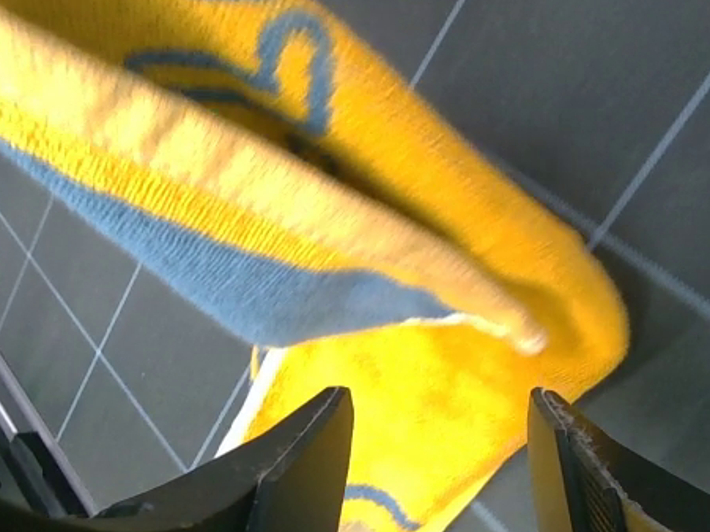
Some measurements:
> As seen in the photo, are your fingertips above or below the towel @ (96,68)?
In the photo, the fingertips are below the towel @ (96,68).
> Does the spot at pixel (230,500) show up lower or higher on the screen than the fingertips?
The spot at pixel (230,500) is lower in the image.
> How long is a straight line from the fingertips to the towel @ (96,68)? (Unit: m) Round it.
It's 0.10 m.
